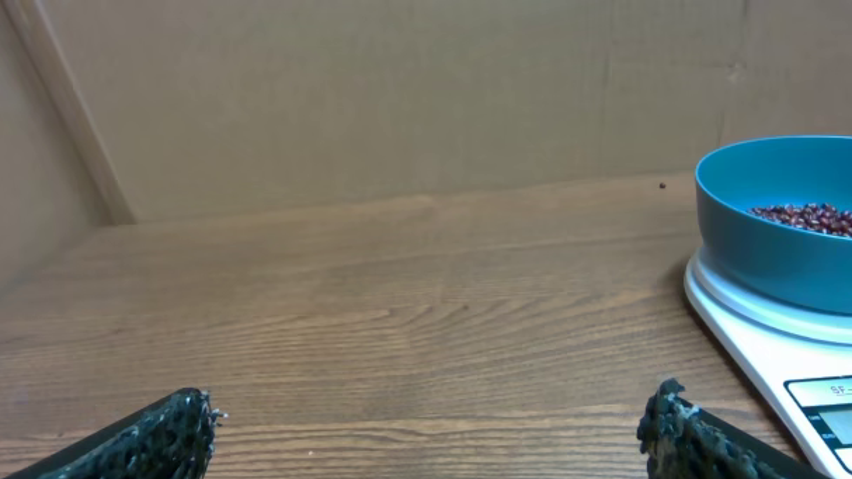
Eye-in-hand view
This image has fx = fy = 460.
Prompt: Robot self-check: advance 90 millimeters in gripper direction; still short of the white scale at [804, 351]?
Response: Yes.

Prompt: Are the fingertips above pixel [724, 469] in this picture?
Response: Yes.

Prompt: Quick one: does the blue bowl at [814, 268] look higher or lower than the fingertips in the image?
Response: Higher.

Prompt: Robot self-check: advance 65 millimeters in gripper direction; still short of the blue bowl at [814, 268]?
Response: Yes.

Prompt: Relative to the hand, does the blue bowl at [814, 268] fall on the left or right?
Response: Right.

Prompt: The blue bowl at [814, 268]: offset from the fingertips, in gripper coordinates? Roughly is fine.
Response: Right: 22 centimeters, down: 5 centimeters and forward: 15 centimeters.

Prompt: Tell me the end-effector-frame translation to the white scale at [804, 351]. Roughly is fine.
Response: Right: 23 centimeters, down: 10 centimeters and forward: 15 centimeters.

